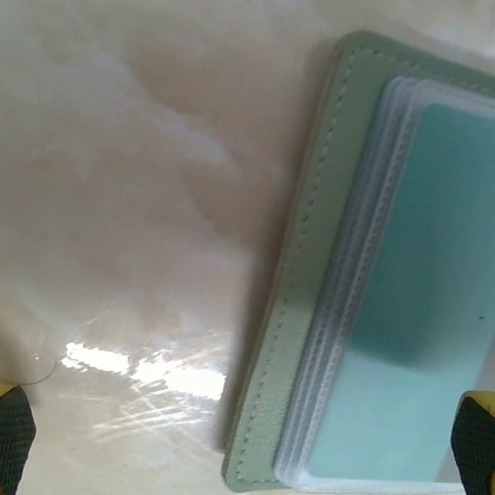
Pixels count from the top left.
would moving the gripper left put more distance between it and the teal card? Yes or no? yes
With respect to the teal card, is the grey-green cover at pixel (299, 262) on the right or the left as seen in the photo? left
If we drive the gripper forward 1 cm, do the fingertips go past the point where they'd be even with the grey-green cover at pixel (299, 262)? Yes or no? no
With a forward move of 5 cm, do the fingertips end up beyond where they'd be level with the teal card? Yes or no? yes
